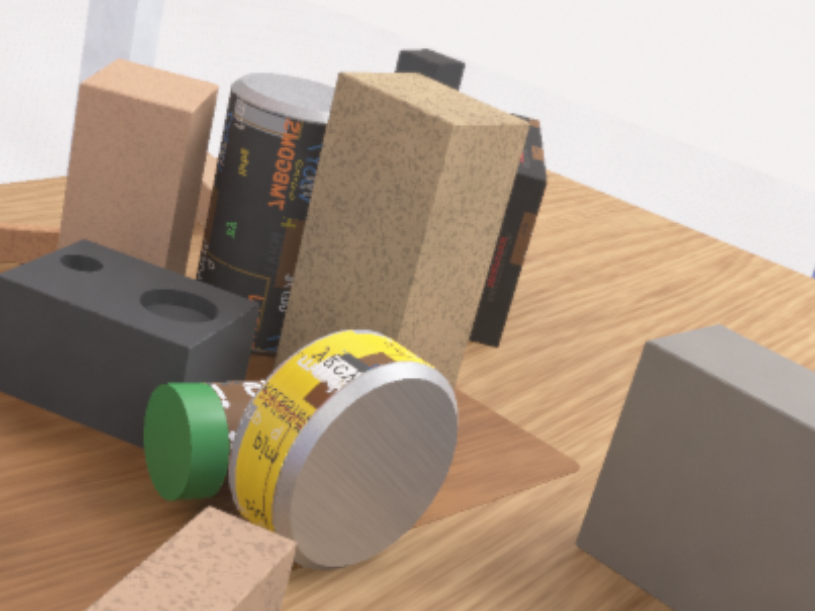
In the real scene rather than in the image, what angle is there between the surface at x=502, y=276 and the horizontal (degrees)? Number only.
90
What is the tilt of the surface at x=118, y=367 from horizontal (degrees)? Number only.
90
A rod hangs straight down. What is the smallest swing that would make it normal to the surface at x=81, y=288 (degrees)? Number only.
0
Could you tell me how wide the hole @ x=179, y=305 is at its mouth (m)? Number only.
0.033
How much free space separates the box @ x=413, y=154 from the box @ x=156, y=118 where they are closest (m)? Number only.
0.058
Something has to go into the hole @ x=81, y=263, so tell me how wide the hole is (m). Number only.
0.018
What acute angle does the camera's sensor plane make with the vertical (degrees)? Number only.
20
